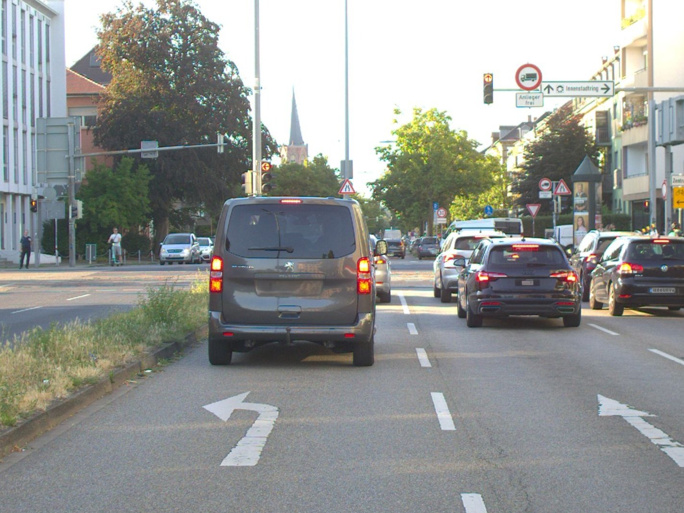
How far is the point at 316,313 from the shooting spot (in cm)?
1773

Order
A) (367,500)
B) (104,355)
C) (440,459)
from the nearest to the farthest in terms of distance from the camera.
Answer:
(367,500) → (440,459) → (104,355)

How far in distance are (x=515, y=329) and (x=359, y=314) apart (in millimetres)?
8374

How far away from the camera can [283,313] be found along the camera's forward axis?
17.8 metres

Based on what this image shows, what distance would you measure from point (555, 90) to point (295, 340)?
27.2 meters

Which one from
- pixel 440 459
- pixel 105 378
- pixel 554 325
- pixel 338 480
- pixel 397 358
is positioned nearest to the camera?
pixel 338 480

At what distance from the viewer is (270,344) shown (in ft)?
60.9

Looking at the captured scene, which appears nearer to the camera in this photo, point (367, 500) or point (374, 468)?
point (367, 500)

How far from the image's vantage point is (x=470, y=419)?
44.2 feet

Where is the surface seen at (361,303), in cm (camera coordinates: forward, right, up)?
(1777, 21, -50)

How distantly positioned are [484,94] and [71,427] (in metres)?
32.2

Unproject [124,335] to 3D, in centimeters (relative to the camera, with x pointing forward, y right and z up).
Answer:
(1942, -256, -92)

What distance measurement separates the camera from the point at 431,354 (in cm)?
2017

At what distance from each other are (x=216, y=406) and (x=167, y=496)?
5.02 metres

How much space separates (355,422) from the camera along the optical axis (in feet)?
43.5

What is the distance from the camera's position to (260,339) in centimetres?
1765

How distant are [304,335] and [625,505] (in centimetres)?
844

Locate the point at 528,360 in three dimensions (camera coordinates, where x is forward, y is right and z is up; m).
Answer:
(19.54, 2.20, -1.22)

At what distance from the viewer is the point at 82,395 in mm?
13949

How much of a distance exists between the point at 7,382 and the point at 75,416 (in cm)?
72

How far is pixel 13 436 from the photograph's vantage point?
11255 millimetres

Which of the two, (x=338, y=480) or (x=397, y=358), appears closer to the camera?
(x=338, y=480)

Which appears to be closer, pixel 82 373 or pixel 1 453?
pixel 1 453
